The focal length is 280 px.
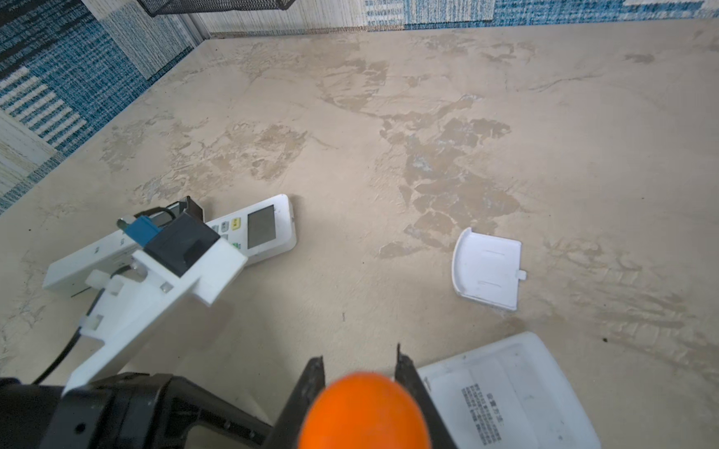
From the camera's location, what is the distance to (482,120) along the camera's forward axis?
0.276 metres

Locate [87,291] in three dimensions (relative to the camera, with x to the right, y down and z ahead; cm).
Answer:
(-27.5, 6.3, 28.1)

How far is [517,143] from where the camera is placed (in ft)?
0.826

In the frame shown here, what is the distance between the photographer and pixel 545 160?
0.235 metres

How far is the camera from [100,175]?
1.301 ft

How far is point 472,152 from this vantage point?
0.850 ft

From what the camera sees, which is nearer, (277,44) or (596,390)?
(596,390)

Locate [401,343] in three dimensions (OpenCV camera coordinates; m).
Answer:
(0.028, 0.074, 0.188)

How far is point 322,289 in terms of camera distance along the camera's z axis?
8.71 inches

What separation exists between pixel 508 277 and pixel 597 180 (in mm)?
108

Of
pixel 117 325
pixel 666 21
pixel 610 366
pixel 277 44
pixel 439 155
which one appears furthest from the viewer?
pixel 277 44

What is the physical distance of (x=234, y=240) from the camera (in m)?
0.248

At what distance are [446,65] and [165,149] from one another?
395 mm

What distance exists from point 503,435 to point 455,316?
0.062 metres

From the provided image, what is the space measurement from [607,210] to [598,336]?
0.293ft

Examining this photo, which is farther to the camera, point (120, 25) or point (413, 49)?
point (120, 25)

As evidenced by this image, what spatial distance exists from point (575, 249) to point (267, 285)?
0.764ft

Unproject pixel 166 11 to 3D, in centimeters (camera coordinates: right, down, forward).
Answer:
(-32.5, -33.7, 46.0)

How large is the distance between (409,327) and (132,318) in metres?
0.158

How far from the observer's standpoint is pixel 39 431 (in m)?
0.102

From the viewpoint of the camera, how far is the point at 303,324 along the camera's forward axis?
8.26 inches

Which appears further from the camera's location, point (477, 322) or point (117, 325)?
point (477, 322)

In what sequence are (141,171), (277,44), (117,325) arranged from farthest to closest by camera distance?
1. (277,44)
2. (141,171)
3. (117,325)
